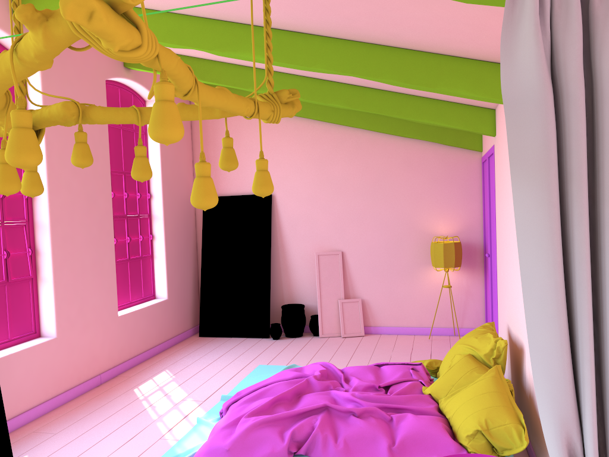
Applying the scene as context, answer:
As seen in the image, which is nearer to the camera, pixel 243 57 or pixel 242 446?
pixel 242 446

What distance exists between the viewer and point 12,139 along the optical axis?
5.06ft

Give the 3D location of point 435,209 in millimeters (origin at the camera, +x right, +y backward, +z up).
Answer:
(1921, -7725, 364)

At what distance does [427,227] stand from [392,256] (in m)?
0.67

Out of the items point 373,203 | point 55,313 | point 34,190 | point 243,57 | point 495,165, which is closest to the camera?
point 34,190

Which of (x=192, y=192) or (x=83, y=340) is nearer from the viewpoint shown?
(x=192, y=192)

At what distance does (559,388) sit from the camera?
1.90 metres

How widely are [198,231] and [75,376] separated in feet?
11.2

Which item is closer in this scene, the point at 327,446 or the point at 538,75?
the point at 538,75

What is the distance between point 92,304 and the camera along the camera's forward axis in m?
6.03

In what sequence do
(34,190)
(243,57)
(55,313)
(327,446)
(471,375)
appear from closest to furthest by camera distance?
(34,190), (327,446), (471,375), (243,57), (55,313)

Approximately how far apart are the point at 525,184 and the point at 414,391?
9.59 ft

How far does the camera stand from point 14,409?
4.90 meters

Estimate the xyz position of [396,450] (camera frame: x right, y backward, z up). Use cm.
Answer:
(62, -355, -145)

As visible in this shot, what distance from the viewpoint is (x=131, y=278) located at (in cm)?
719

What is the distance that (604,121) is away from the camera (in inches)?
69.9

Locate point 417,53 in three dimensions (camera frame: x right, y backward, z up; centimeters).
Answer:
(88, -411, 141)

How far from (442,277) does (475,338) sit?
3254 millimetres

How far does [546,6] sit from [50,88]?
507 cm

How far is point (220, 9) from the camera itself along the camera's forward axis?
417cm

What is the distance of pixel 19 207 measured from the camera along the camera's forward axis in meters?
5.30

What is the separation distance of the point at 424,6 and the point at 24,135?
2479mm

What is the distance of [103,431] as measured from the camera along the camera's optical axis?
4.75 m
